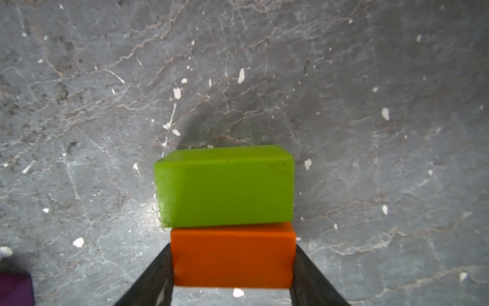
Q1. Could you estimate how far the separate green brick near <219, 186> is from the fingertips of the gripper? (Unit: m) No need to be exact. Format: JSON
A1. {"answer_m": 0.04}

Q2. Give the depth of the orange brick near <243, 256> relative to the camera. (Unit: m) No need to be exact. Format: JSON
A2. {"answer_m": 0.08}

